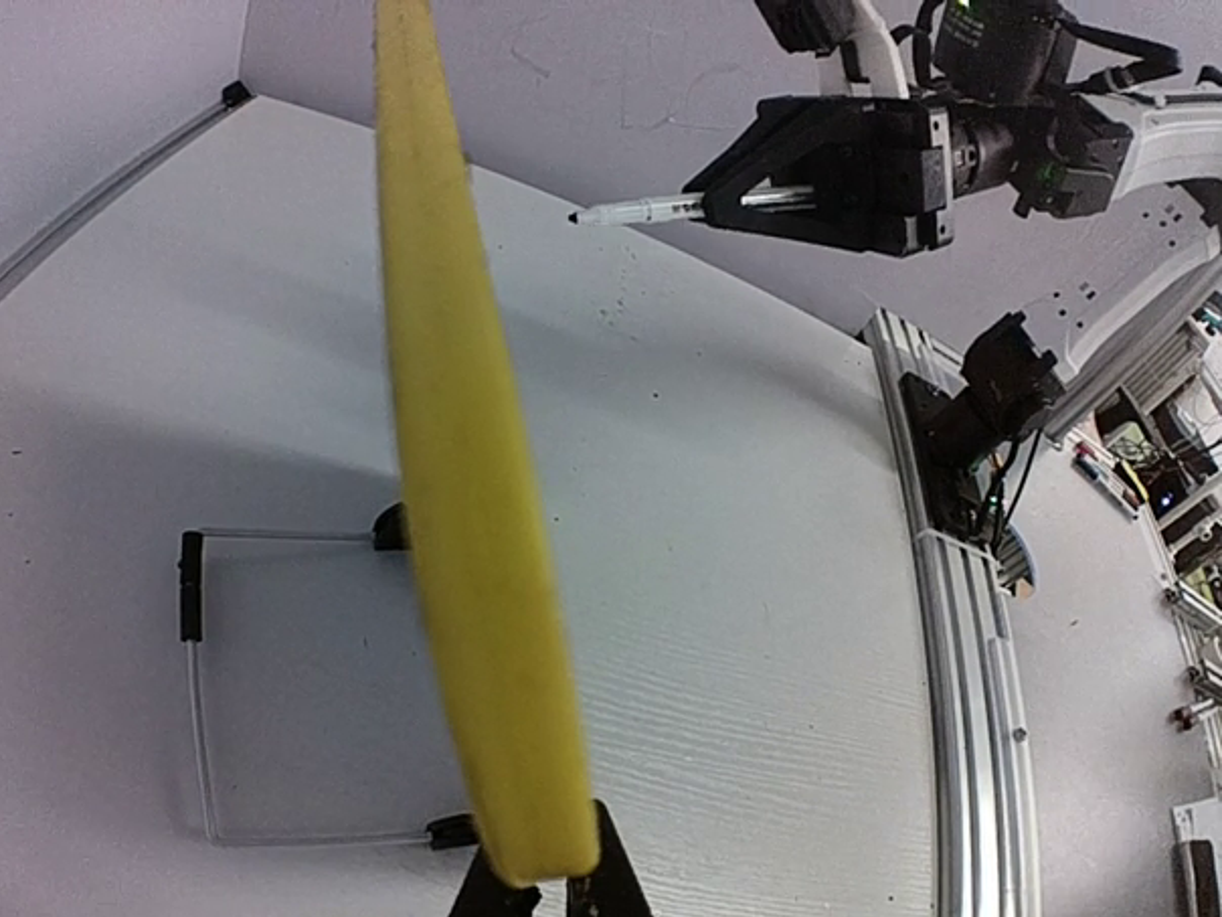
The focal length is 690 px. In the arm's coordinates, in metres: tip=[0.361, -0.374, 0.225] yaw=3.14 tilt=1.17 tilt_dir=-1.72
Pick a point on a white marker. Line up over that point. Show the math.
White marker: pixel (798, 197)
Going straight down, the gripper lands at: (394, 905)
Offset right in the picture ≈ 0.105 m
Offset up in the picture ≈ 0.241 m
Picture right, in the arm's axes = (cos(yaw), sin(yaw)) = (cos(3.14), sin(3.14)) = (-1.000, 0.002)
Picture up, in the arm's axes = (-sin(yaw), cos(yaw)) = (-0.002, -1.000)
Move = offset right * picture right + offset up * picture up = 0.105 * (-1.000, 0.002) + 0.241 * (-0.002, -1.000) = (-0.105, -0.241) m
Goal = tip + move = (0.361, -0.374) + (-0.105, -0.241) = (0.256, -0.615) m
Distance to move = sqrt((-0.105)^2 + (-0.241)^2) = 0.263 m
Already lined up (within 0.02 m)? 0.263 >= 0.02, so no
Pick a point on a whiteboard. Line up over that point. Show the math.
Whiteboard: pixel (181, 375)
Going straight down, the gripper lands at: (394, 905)
Offset right in the picture ≈ -0.171 m
Offset up in the picture ≈ 0.265 m
Picture right, in the arm's axes = (cos(yaw), sin(yaw)) = (cos(3.14), sin(3.14)) = (-1.000, 0.002)
Picture up, in the arm's axes = (-sin(yaw), cos(yaw)) = (-0.002, -1.000)
Move = offset right * picture right + offset up * picture up = -0.171 * (-1.000, 0.002) + 0.265 * (-0.002, -1.000) = (0.170, -0.265) m
Goal = tip + move = (0.361, -0.374) + (0.170, -0.265) = (0.531, -0.639) m
Distance to move = sqrt(0.170^2 + (-0.265)^2) = 0.315 m
Already lined up (within 0.02 m)? 0.315 >= 0.02, so no
